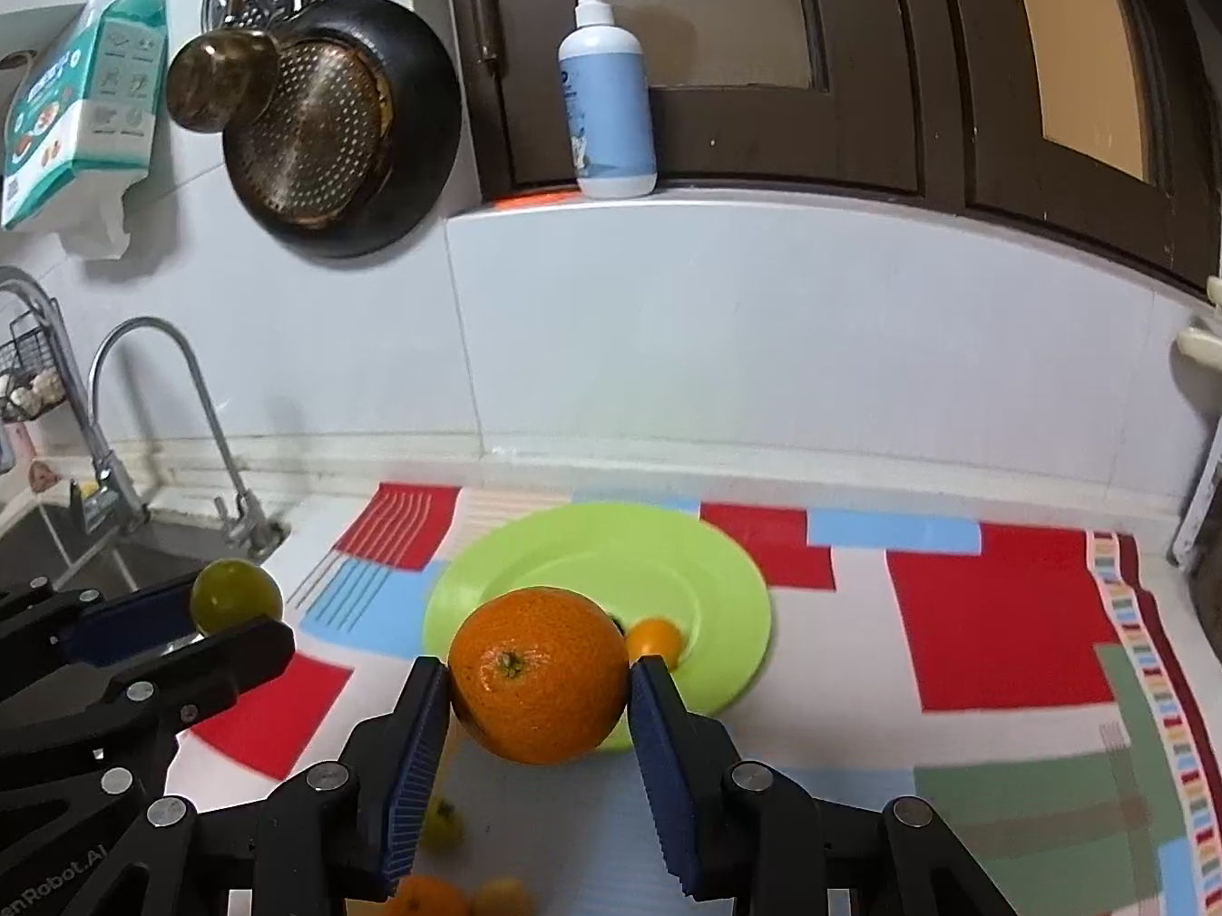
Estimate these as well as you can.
the large orange @ (537, 659) grip opening:
3.8 centimeters
farther of the large orange @ (537, 659) and the lime-green plate @ (643, 561):
the lime-green plate
farther item, the small orange fruit @ (653, 635) vs the green tomato-like fruit @ (229, 590):
the small orange fruit
